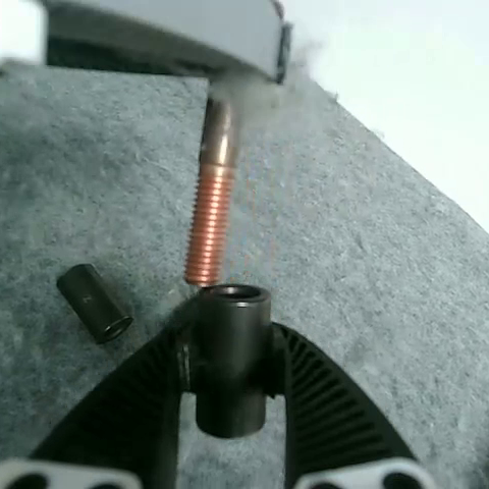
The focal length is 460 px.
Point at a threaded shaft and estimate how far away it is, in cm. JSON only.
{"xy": [211, 218], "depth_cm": 11.7}
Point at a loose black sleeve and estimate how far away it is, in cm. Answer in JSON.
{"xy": [96, 302], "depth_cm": 20.1}
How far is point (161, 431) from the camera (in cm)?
8.4
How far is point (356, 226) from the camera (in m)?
0.35
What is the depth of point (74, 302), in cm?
20.1
